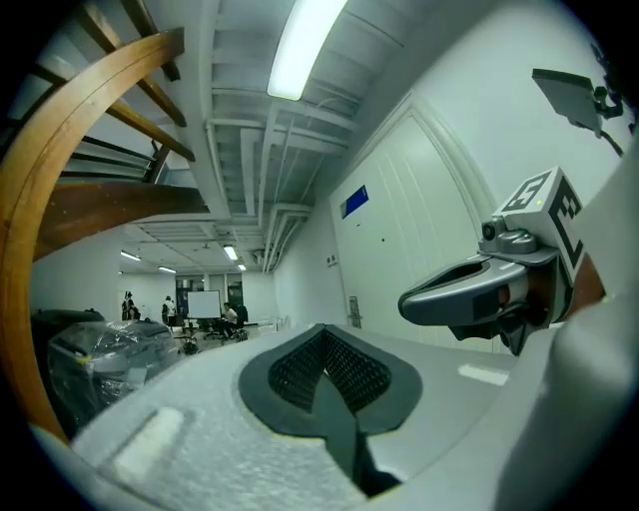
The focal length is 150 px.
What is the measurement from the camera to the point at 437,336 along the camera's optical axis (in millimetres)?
499

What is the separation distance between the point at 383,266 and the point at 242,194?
74.77 inches

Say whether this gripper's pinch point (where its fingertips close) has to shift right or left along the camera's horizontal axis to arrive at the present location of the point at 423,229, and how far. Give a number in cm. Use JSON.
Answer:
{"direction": "right", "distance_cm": 44.0}

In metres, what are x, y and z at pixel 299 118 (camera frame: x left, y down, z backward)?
(0.158, -0.976, -0.879)

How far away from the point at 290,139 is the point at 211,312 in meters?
4.720

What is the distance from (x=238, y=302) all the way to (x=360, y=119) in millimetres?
4956

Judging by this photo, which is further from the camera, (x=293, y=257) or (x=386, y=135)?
(x=293, y=257)

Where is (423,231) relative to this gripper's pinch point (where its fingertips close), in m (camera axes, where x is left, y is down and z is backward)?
(-0.440, -0.143, -0.466)

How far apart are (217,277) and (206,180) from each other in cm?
385.4

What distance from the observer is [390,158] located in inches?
27.07

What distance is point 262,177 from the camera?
3.965 feet

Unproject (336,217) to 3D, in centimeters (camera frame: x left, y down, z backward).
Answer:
(-12.7, -27.1, -115.3)

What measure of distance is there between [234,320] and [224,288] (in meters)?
1.029

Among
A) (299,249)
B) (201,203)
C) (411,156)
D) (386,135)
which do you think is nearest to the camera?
(411,156)

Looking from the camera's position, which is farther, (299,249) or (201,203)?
(299,249)

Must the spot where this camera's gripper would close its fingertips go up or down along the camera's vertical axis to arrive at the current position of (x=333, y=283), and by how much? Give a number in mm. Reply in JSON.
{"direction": "down", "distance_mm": 251}

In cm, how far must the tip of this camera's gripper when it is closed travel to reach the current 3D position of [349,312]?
101.7

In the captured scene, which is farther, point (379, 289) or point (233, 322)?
point (233, 322)

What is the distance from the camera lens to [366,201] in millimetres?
868

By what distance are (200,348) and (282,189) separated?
4.402m

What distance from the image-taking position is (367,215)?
871mm

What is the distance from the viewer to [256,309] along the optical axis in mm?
4028

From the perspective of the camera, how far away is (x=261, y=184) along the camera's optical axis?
1.295 meters

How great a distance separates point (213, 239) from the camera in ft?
8.118

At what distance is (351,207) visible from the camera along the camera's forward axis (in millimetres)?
993

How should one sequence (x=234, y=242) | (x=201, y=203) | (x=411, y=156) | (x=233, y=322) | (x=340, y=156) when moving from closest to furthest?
1. (x=411, y=156)
2. (x=340, y=156)
3. (x=201, y=203)
4. (x=234, y=242)
5. (x=233, y=322)

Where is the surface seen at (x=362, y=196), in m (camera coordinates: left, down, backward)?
(-0.266, -0.350, -0.897)
